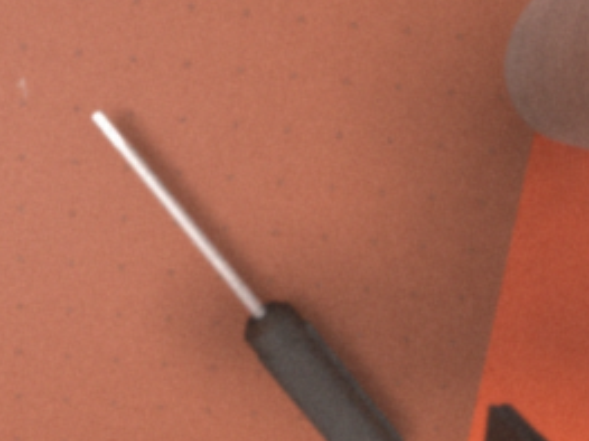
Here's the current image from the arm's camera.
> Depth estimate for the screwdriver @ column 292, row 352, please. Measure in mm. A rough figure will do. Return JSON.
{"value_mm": 153}
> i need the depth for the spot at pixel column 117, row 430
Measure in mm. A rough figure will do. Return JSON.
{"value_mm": 168}
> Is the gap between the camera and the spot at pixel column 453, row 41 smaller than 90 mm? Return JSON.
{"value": false}
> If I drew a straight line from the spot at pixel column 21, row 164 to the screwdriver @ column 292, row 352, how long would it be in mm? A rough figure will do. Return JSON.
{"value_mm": 92}
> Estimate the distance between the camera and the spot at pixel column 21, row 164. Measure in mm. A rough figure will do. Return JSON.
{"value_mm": 151}
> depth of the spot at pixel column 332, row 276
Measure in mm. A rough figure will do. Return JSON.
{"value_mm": 169}
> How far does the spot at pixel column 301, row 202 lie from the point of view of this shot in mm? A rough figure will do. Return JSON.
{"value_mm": 164}
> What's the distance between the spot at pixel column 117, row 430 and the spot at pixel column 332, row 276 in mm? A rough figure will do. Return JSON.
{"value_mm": 83}
